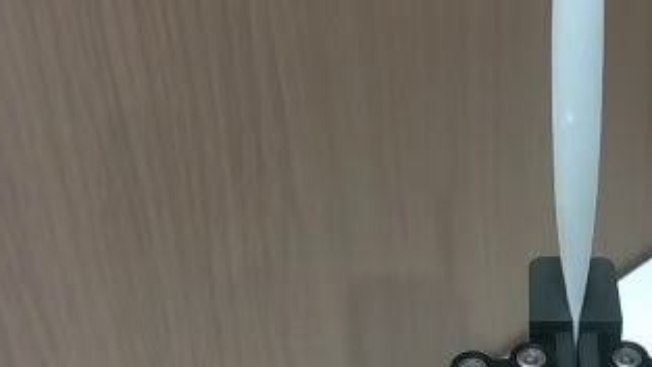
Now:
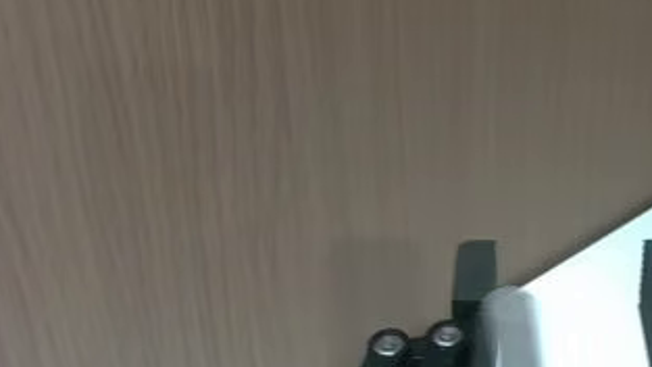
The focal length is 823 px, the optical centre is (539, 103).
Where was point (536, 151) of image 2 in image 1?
[535, 207]
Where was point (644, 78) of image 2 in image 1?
[639, 130]
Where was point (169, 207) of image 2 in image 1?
[184, 283]
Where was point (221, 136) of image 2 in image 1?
[232, 214]
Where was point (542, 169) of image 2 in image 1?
[542, 225]
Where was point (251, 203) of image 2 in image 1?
[261, 274]
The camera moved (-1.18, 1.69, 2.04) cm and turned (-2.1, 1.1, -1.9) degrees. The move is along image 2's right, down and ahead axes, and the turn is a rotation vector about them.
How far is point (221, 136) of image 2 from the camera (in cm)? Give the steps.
Match in image 1: (232, 214)
Lens distortion: small
Corrected for the turn = (232, 214) rotated by (2.1, -1.1, 1.9) degrees = (212, 174)
Parallax in y = 174 - 136 = 38 px
Pixels from centre = 174 - 103 = 71 px
Depth = (focal length * move down - pixels from centre * move ahead) / parallax = (823 * 1.69 - 71 * 2.04) / 38 = (1390.87 - 144.84) / 38 = 1246.03 / 38 = 32.8 cm
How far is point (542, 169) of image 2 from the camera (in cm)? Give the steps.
Match in image 1: (542, 225)
Lens distortion: small
Corrected for the turn = (542, 225) rotated by (2.1, -1.1, 1.9) degrees = (523, 194)
Parallax in y = 194 - 169 = 25 px
Pixels from centre = 194 - 103 = 91 px
Depth = (focal length * move down - pixels from centre * move ahead) / parallax = (823 * 1.69 - 91 * 2.04) / 25 = (1390.87 - 185.64) / 25 = 1205.23 / 25 = 48.2 cm
